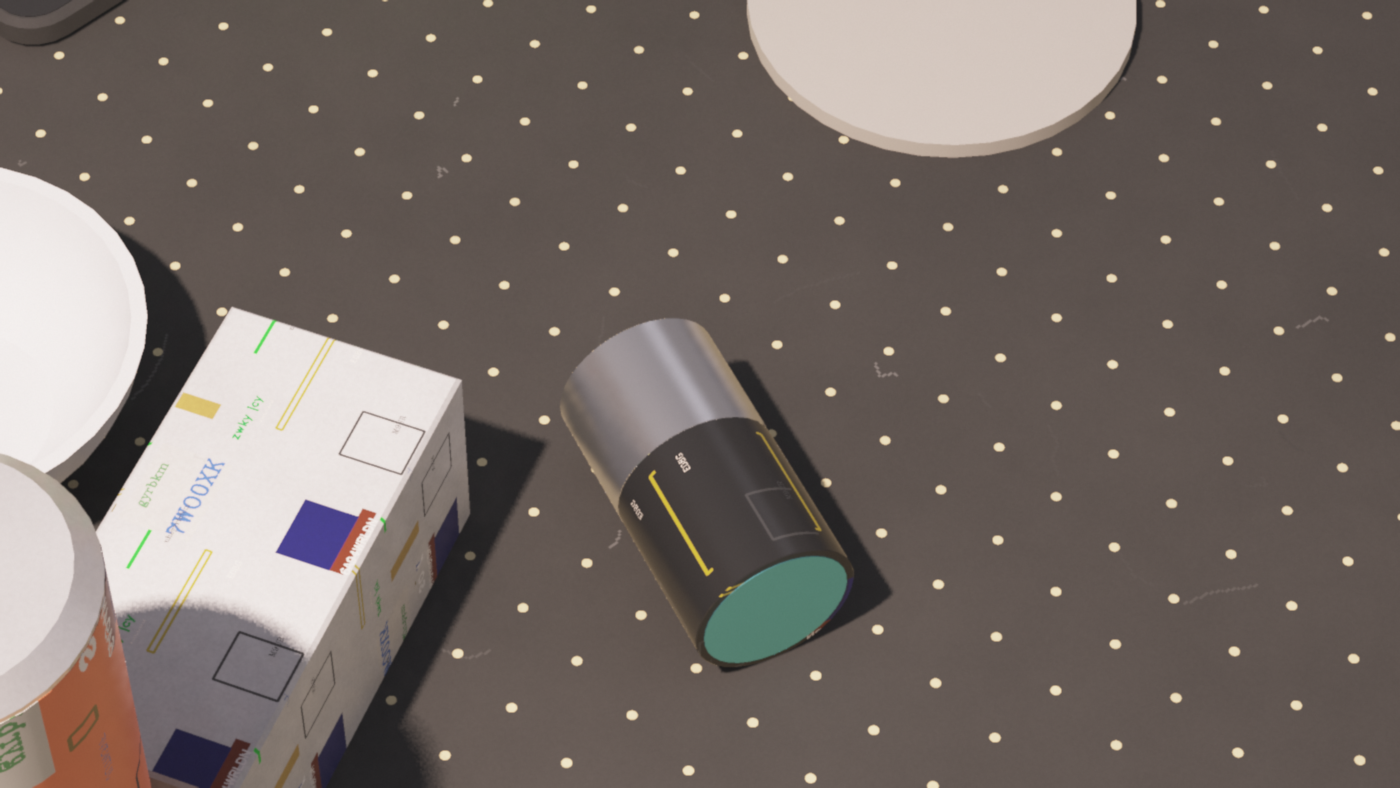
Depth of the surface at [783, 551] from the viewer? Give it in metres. From where the picture was taken, the surface at [783, 551] is about 0.65 meters away.
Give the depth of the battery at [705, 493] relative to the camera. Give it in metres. The camera is separated from the battery at [705, 493] by 0.65 meters.
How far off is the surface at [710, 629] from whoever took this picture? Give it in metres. From where the picture was taken, the surface at [710, 629] is about 0.65 meters away.
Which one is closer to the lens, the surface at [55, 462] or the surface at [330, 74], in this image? From the camera's viewpoint, the closer of the surface at [55, 462] and the surface at [330, 74] is the surface at [55, 462].
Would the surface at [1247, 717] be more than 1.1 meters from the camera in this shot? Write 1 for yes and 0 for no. 0
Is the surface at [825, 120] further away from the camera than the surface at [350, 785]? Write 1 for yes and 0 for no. 1
